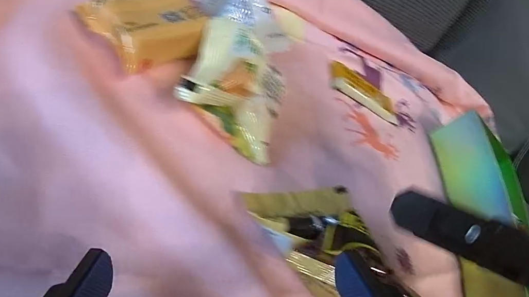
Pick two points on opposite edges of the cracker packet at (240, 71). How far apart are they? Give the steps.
True span ≈ 5.4 cm
Edge pixels: (192, 66), (282, 77)
Span in the image = √((282 − 192)² + (77 − 66)²) = 91 px
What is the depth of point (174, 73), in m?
0.204
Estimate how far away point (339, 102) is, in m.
0.276
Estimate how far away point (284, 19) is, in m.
0.308
